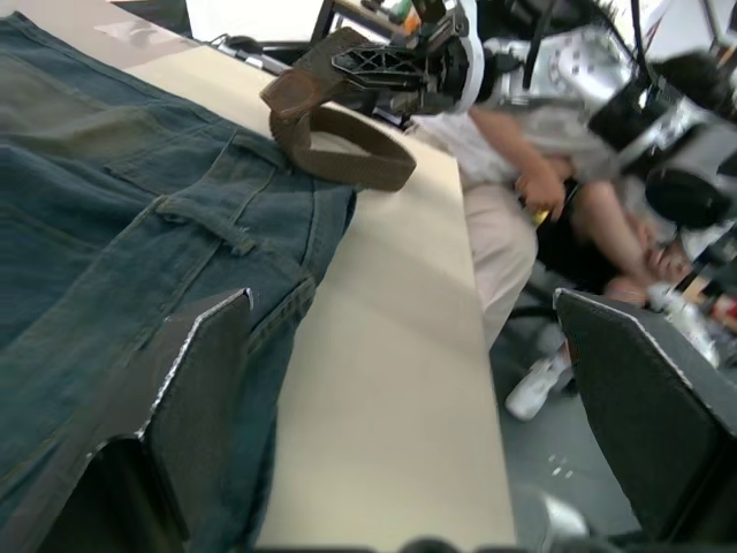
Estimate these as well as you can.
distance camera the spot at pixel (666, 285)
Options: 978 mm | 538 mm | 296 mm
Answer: 978 mm
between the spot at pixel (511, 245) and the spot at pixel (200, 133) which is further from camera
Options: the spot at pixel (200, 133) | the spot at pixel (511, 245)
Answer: the spot at pixel (511, 245)
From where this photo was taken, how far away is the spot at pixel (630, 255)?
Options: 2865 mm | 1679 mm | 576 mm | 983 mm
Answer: 983 mm
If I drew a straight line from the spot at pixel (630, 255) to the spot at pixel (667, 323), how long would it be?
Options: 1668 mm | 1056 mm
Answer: 1056 mm
